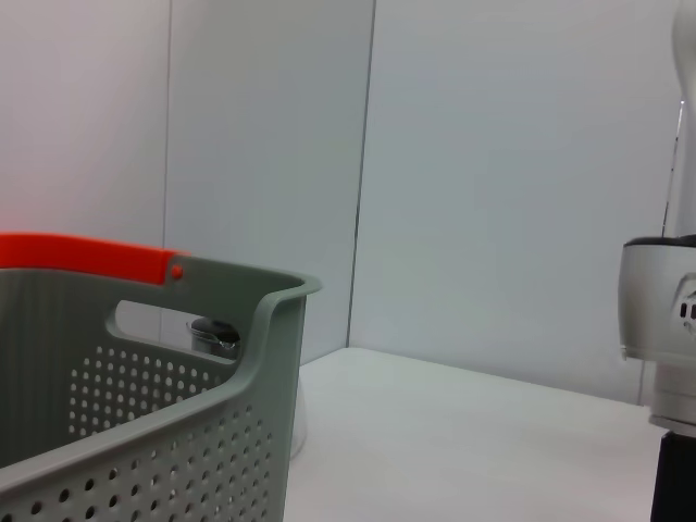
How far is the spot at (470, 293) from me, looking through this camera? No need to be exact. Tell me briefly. The depth of the spot at (470, 293) is 89 cm.
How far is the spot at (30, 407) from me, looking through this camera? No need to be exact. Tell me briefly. The depth of the spot at (30, 407) is 46 cm.
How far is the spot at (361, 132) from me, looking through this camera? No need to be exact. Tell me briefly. The depth of the spot at (361, 132) is 92 cm.
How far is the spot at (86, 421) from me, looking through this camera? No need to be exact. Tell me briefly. The depth of the spot at (86, 421) is 46 cm.
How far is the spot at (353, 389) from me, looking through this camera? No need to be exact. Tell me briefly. The depth of the spot at (353, 389) is 77 cm.
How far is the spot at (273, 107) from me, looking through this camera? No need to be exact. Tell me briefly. The depth of the spot at (273, 107) is 72 cm.
